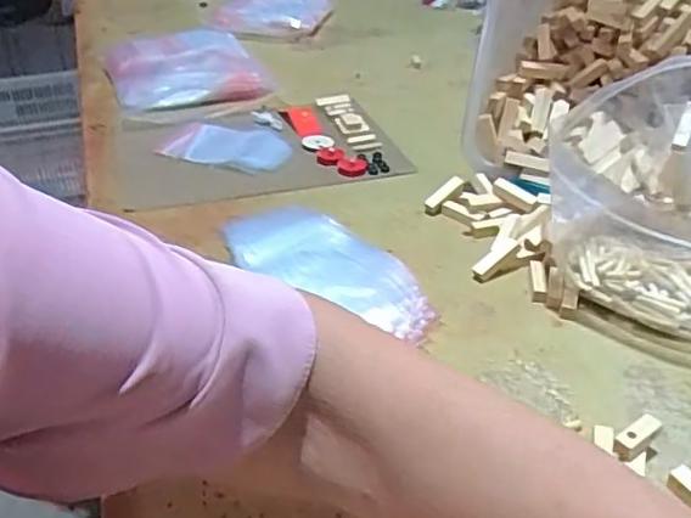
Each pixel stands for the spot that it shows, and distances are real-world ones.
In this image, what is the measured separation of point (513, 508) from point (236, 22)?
1.024 m

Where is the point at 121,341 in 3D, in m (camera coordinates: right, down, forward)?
(-0.076, 0.028, 0.238)

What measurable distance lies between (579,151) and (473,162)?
0.307ft

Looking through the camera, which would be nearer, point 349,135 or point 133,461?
point 133,461

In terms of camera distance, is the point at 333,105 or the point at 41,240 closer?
the point at 41,240

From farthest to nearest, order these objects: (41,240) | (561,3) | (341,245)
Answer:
(561,3) > (341,245) > (41,240)

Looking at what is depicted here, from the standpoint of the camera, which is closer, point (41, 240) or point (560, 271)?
point (41, 240)

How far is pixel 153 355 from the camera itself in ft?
0.807

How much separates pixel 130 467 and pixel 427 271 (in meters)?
0.336

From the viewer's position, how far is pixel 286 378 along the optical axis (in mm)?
280

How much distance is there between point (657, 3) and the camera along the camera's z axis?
0.668m

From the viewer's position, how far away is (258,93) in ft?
2.737

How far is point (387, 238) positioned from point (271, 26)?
58.9cm

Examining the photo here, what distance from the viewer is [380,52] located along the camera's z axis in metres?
1.058

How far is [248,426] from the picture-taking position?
28.1 cm

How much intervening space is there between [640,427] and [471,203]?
281 mm

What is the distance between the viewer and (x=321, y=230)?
59.0cm

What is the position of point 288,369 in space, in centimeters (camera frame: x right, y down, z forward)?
(-2.2, 4.4, 27.9)

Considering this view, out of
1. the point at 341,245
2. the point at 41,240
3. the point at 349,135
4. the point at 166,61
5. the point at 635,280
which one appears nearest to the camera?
the point at 41,240

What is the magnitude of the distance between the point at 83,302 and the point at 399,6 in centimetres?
118.3

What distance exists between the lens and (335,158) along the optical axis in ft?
2.348

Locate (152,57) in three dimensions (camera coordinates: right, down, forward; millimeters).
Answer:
(-243, -254, 887)

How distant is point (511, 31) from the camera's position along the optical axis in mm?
658
